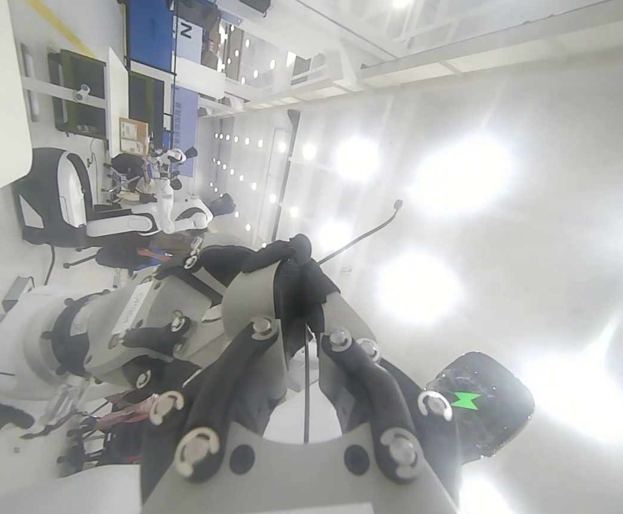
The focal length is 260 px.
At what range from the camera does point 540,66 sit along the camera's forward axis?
318.1 centimetres

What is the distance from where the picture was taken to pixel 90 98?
158.7cm

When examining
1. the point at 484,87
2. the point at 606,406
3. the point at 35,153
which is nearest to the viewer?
the point at 35,153

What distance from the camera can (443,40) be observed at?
3.932m

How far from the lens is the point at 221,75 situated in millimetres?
5659

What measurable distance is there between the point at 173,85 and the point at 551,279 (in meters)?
6.422

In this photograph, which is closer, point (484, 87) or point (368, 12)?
point (484, 87)

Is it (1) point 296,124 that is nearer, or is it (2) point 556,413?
(2) point 556,413

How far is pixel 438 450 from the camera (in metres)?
0.062

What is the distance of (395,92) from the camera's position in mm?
4690

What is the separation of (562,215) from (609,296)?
0.889m

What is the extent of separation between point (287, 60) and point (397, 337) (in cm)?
596.0

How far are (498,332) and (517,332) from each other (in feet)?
0.652

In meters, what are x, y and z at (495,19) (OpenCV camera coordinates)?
(2.184, -2.800, 3.368)

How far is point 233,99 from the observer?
647.4 centimetres

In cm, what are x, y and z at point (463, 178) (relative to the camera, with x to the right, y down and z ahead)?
(206.2, -105.5, 372.5)

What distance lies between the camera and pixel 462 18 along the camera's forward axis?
3726 millimetres

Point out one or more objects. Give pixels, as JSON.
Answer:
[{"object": "tie", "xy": [354, 241]}]
